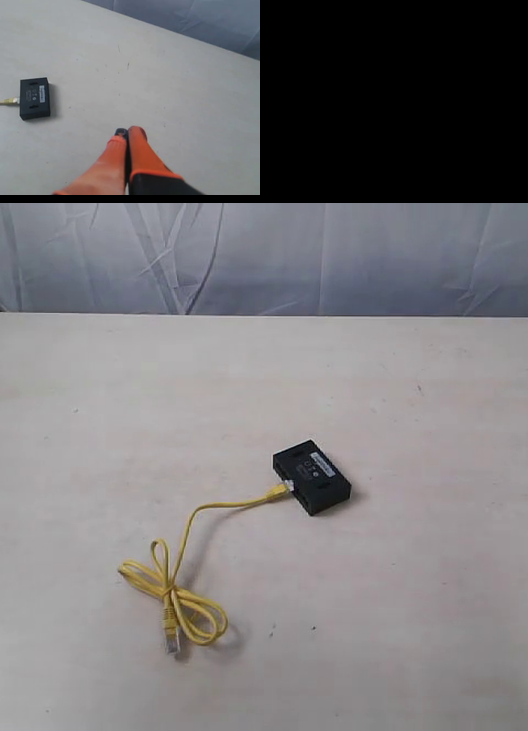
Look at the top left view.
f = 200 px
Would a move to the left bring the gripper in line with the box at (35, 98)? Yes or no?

Yes.

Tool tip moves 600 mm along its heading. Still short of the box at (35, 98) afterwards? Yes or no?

No.

